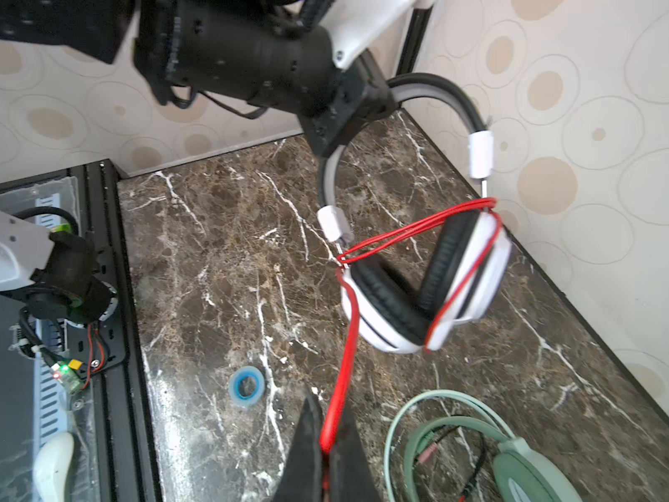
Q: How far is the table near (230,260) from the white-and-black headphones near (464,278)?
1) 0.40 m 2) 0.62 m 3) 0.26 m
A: 1
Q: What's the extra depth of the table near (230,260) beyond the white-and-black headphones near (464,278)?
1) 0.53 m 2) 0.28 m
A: 2
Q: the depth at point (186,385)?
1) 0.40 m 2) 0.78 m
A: 1
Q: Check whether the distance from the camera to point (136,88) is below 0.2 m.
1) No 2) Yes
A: 1
